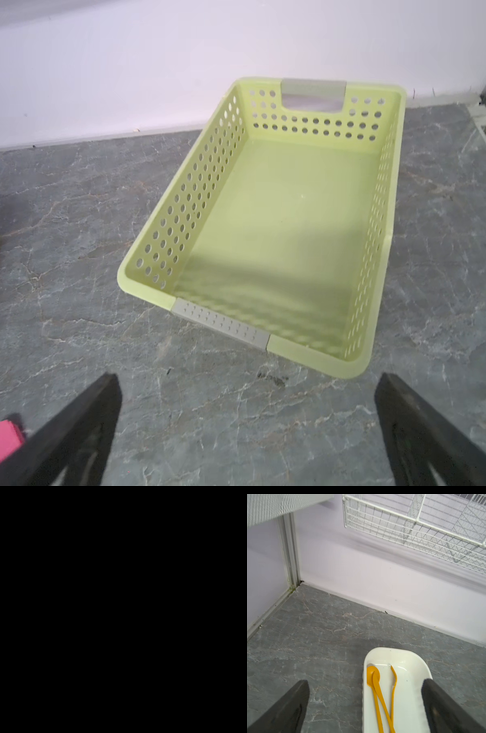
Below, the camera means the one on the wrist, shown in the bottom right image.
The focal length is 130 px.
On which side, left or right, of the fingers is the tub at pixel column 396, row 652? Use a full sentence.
From the hand's current position, the tub at pixel column 396, row 652 is to the right.
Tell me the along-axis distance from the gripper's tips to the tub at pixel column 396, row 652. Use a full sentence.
The tub at pixel column 396, row 652 lies ahead of the gripper tips, along the gripper axis, by 20.1cm.
